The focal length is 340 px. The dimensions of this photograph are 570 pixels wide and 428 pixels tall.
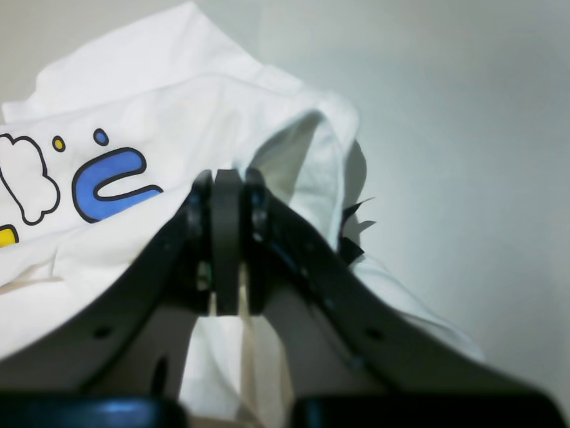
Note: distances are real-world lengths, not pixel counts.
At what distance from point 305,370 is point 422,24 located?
21.4 cm

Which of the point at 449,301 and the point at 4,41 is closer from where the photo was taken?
the point at 449,301

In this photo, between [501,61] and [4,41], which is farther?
[4,41]

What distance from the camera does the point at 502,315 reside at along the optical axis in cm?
16.6

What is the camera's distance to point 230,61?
0.230 metres

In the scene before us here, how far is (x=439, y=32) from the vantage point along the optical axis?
8.13 inches

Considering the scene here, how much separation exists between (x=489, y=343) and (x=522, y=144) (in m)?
0.100

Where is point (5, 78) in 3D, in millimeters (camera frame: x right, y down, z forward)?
(-241, -117, 274)

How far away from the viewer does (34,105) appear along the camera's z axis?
246mm

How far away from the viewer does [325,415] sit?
39mm

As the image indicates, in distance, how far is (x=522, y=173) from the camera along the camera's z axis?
0.589ft

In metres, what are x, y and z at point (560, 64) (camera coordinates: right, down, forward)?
(0.144, -0.078, 0.189)

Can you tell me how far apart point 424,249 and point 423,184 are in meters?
0.035

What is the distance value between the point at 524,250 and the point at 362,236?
0.241ft

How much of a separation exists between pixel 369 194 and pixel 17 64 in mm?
312

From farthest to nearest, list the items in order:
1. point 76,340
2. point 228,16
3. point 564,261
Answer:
point 228,16, point 564,261, point 76,340

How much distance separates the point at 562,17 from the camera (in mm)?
195

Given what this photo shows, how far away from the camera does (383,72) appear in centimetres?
20.8

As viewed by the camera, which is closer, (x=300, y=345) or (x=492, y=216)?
(x=300, y=345)

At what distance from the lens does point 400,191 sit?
0.189m

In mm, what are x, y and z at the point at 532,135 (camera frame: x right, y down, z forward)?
(125, -40, 183)

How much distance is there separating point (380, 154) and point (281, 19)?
0.393ft

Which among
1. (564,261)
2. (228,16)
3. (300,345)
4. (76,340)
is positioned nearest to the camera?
(76,340)
